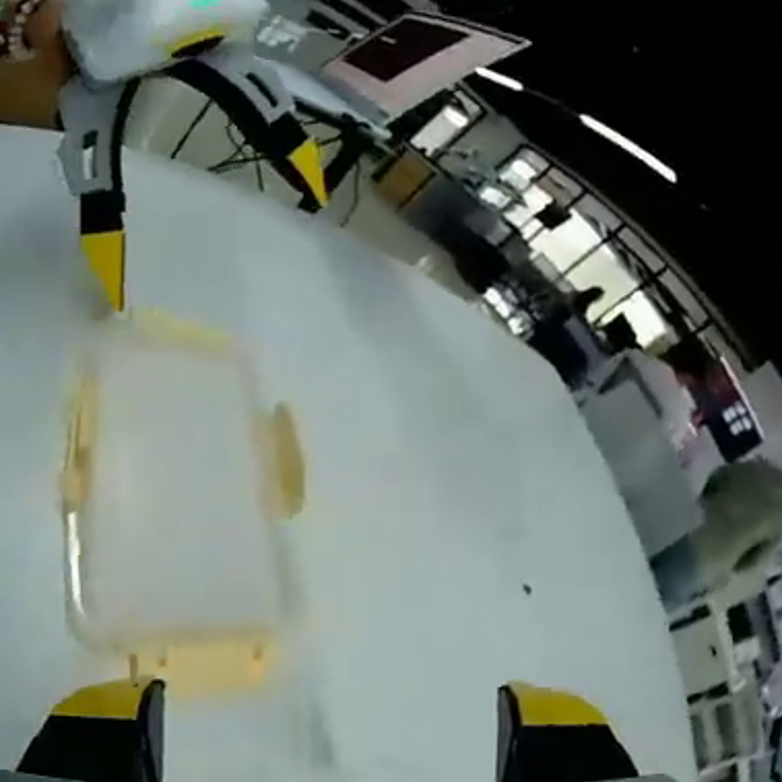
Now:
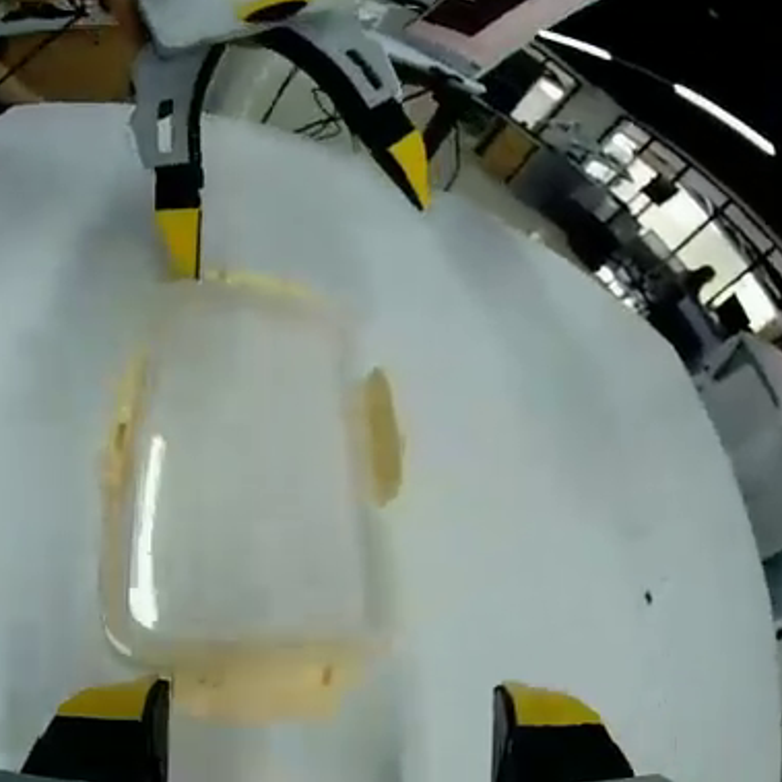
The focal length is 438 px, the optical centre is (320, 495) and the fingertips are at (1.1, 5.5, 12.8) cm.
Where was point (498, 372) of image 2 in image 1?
[385, 401]
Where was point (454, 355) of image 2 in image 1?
[347, 387]
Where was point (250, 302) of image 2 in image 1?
[170, 337]
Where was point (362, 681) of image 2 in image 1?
[283, 660]
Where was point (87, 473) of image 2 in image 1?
[38, 490]
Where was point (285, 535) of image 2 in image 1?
[211, 542]
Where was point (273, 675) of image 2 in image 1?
[211, 654]
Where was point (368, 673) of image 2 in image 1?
[287, 655]
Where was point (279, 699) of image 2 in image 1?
[217, 673]
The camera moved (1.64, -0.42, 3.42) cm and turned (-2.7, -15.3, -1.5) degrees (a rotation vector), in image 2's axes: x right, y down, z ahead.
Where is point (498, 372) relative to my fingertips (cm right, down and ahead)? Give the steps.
In image 1: (385, 401)
Lens distortion: too large to triangulate
Depth by eye ≈ 28.2 cm
Right of the camera ≈ 12.5 cm
Down from the camera ≈ -8.7 cm
From the fingertips = (right, down, depth) − fingertips = (12.5, -8.7, 28.2) − (1.1, 5.5, 12.8) = (11.4, -14.2, 15.4) cm
Between the fingers? no
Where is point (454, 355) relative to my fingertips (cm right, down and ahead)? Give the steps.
In image 1: (347, 387)
Lens distortion: too large to triangulate
Depth by eye ≈ 26.7 cm
Right of the camera ≈ 8.8 cm
Down from the camera ≈ -9.2 cm
From the fingertips = (right, down, depth) − fingertips = (8.8, -9.2, 26.7) − (1.1, 5.5, 12.8) = (7.7, -14.7, 13.9) cm
Between the fingers? no
